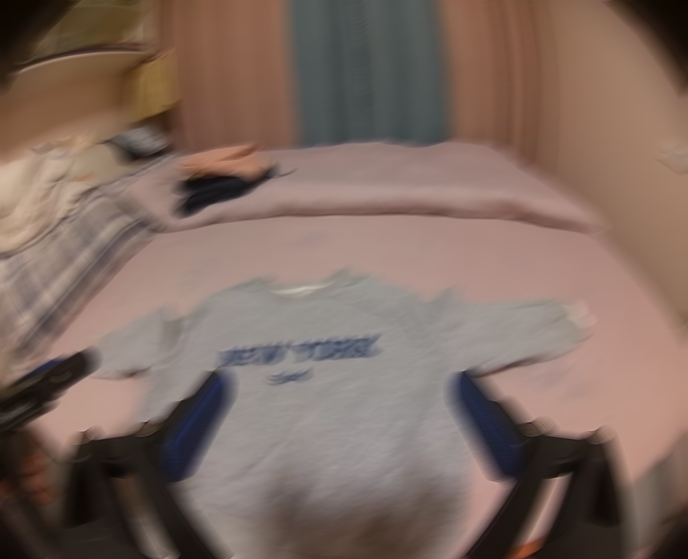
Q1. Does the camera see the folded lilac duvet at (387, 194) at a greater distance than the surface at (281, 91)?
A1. no

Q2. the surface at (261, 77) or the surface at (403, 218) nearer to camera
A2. the surface at (403, 218)

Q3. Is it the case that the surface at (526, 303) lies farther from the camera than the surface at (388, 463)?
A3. yes

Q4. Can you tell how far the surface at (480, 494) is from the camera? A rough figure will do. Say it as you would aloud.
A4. seventeen centimetres

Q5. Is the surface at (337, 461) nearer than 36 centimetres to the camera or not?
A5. yes

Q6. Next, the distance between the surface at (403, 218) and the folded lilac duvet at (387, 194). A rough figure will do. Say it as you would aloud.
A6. seven centimetres

